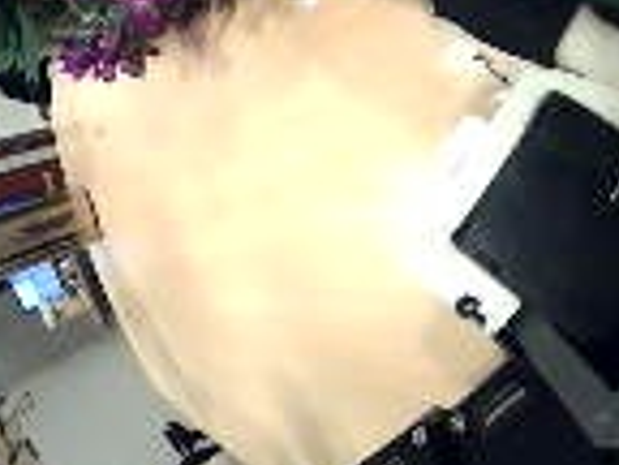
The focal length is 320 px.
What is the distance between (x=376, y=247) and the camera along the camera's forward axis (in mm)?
126

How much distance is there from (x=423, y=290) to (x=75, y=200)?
0.57 m

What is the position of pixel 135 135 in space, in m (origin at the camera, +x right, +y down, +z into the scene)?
(-0.155, -0.080, 0.264)

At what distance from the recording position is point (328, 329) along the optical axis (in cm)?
16.9

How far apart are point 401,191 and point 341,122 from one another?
1.30 inches

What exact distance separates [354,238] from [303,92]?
0.06 meters

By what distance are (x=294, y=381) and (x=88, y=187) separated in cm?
50.9

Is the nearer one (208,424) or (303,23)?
(303,23)

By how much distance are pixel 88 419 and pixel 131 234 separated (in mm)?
2717

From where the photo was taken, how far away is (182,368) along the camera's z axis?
0.46 m

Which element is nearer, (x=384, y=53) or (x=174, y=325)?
(x=384, y=53)

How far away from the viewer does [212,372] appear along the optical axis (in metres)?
0.36

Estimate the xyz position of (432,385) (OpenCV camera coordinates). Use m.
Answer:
(0.052, 0.069, 0.136)

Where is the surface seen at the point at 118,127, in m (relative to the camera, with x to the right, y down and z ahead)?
(-0.195, -0.099, 0.295)

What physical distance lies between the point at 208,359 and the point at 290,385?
150 mm

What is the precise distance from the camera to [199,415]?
54.4 cm

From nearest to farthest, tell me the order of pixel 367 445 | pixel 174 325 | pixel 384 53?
pixel 384 53, pixel 367 445, pixel 174 325

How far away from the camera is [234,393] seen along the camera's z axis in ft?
1.10

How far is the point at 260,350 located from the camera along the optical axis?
0.24 meters

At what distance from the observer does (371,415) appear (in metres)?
0.18

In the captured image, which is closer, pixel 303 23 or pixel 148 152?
pixel 303 23

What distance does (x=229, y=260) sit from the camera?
215mm

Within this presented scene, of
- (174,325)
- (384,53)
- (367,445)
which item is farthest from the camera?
(174,325)
